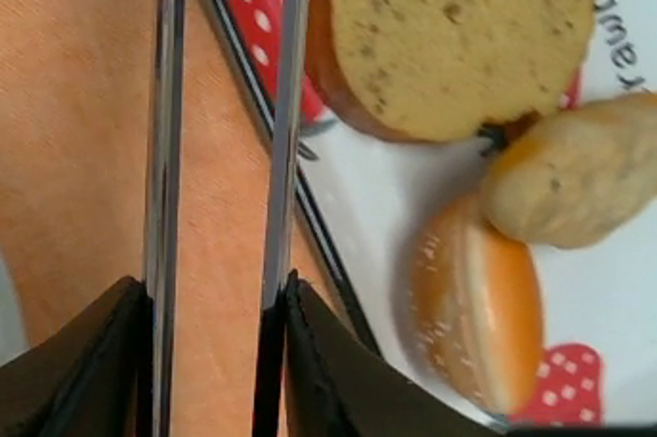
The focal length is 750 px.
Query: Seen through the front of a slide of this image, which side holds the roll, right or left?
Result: right
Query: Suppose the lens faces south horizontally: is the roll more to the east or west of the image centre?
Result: west
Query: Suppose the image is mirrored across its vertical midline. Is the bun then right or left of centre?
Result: left
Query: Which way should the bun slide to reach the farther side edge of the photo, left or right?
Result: left
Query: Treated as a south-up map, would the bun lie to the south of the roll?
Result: no
